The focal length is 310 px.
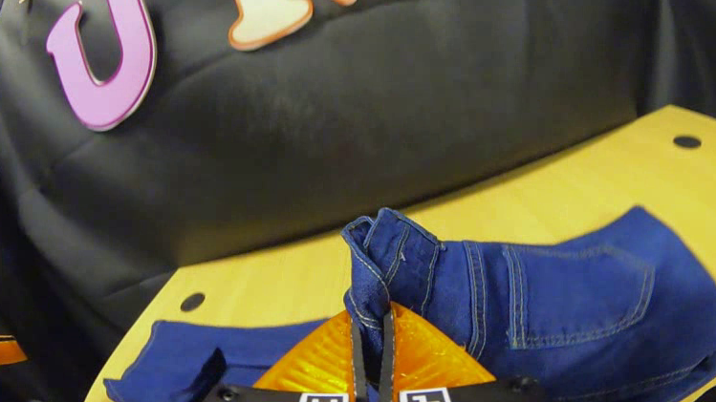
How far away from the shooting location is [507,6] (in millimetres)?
335

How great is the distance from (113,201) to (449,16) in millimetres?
911

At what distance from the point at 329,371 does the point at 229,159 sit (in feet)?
1.860

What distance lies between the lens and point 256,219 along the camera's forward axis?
2.156 ft

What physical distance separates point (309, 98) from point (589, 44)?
529mm

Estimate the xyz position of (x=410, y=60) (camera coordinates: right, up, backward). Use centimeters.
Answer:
(8.4, 25.6, -44.1)

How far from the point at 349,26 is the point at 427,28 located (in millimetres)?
125

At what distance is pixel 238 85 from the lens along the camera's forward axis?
478 mm

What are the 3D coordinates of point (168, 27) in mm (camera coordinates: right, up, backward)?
(-364, 355, -400)

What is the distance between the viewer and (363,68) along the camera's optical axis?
455mm

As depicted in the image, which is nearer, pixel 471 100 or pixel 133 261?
pixel 471 100

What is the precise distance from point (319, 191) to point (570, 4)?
63.0 cm

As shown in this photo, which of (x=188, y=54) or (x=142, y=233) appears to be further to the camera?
(x=142, y=233)

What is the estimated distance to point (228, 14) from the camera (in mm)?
396

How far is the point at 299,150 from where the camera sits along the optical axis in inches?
22.17

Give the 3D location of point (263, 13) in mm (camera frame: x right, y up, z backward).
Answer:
(-162, 343, -395)

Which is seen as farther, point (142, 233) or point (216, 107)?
point (142, 233)

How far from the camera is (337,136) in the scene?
0.542m

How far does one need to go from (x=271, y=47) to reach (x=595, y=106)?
634 millimetres

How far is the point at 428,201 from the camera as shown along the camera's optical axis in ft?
2.060

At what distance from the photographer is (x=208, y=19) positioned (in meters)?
0.399
